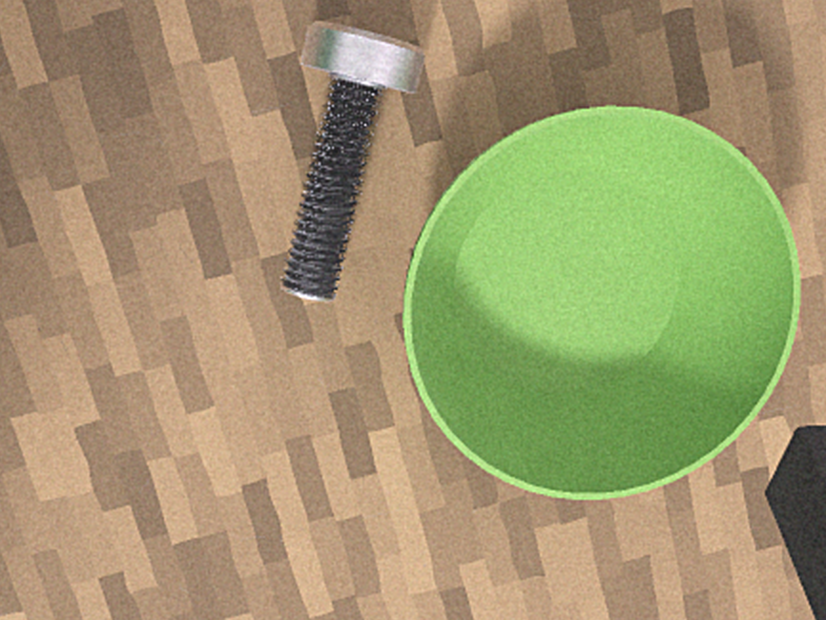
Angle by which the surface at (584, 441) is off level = 62°
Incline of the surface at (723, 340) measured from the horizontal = 63°
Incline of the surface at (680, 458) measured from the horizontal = 82°
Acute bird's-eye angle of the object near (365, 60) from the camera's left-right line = 75°
